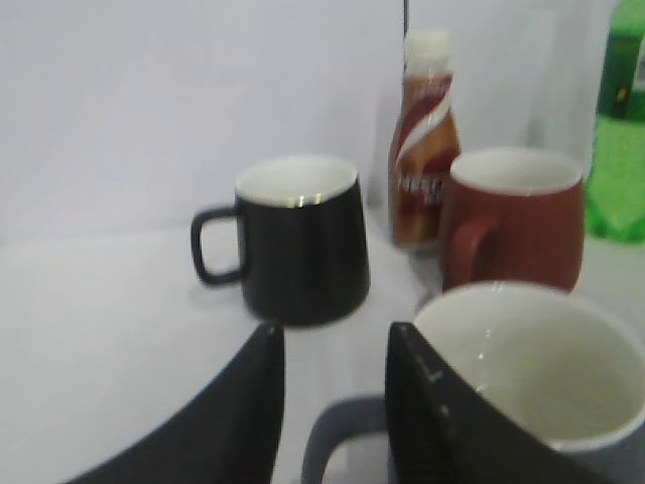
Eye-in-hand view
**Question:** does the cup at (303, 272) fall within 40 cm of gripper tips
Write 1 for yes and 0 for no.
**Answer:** 1

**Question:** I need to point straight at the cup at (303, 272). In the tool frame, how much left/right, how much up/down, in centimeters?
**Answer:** Left by 1.5 cm / down by 5.8 cm.

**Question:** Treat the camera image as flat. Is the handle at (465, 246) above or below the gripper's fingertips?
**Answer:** Above.

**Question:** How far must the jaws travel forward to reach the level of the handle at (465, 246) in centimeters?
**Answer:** 15.4 cm.

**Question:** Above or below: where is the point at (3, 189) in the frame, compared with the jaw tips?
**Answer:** Above.

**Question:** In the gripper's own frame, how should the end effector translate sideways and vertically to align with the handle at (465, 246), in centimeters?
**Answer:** Right by 7.5 cm / down by 3.4 cm.

